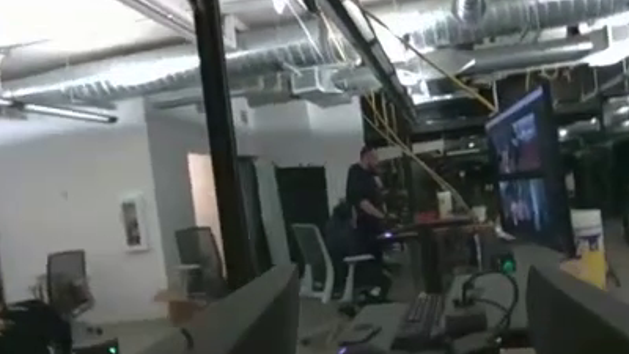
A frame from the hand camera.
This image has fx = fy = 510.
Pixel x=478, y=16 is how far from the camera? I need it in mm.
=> about 4267 mm
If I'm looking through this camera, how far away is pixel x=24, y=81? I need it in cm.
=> about 495 cm
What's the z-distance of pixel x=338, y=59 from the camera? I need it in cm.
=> about 484 cm
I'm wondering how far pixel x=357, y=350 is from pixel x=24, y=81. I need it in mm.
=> about 4738 mm
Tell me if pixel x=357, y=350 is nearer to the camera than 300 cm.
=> yep
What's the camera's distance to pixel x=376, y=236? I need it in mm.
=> about 4431 mm
